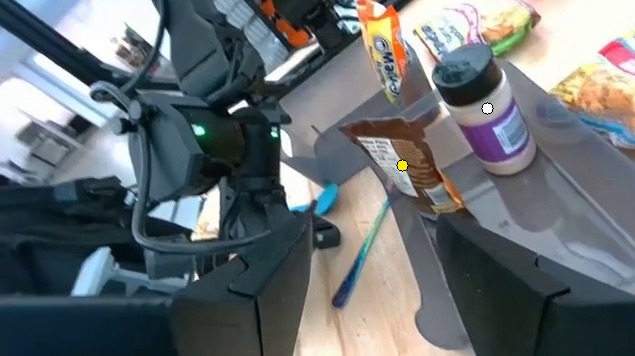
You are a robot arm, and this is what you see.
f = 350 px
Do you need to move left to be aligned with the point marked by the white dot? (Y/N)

N.

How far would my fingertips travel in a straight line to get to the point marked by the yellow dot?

About 6.4 in.

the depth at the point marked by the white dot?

About 9.7 in.

